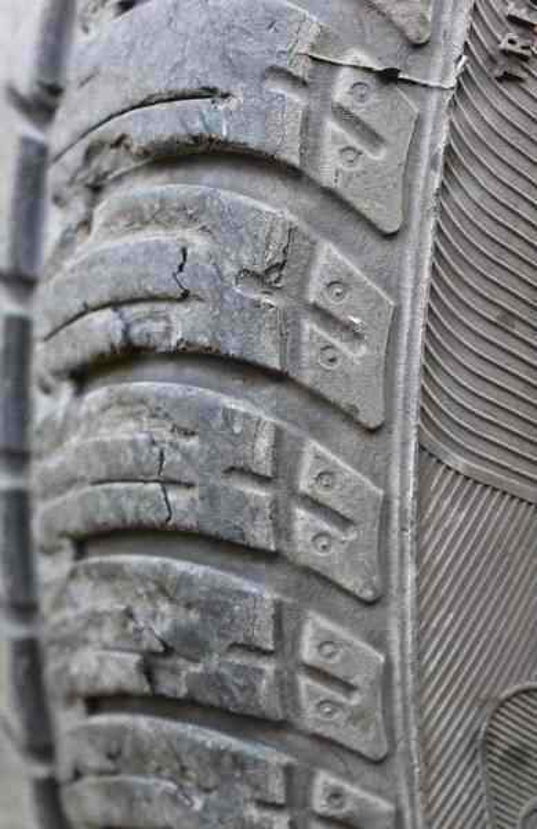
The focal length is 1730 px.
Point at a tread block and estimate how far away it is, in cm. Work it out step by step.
Position in the image: (218, 296)
Edges: (53, 277), (389, 329)
Apparent size = sqrt((389 - 53)^2 + (329 - 277)^2) = 340 px
Actual size: about 7.0 cm
Distance from the camera = focal length * actual size / apparent size = 1730 * 7.0 / 340 = 35.6 cm
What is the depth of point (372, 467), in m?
0.35
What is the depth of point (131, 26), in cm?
38.1
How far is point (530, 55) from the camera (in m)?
0.36
